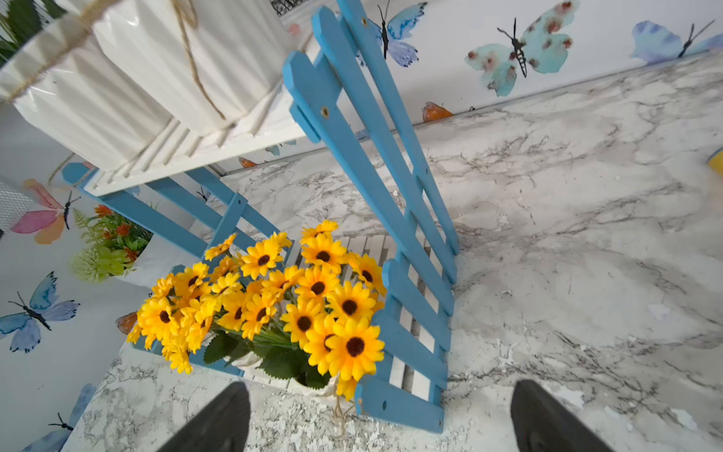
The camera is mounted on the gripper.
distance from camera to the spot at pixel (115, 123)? 23.5 centimeters.
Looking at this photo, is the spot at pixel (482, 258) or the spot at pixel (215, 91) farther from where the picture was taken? The spot at pixel (482, 258).
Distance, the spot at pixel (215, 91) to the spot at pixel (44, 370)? 76.1 centimeters.
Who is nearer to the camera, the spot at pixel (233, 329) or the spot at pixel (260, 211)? The spot at pixel (233, 329).
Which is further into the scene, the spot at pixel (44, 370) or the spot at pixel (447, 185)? The spot at pixel (44, 370).
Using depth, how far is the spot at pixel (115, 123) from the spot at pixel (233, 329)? 17.4 centimeters.
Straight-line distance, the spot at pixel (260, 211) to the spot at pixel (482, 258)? 48.3 centimeters.
